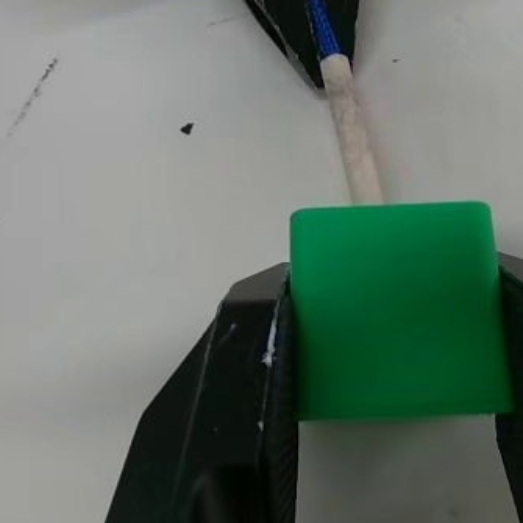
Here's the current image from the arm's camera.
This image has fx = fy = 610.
the green block located at (400,308) depth estimate - 3 inches
the green block located at (400,308) span across - 1 inch
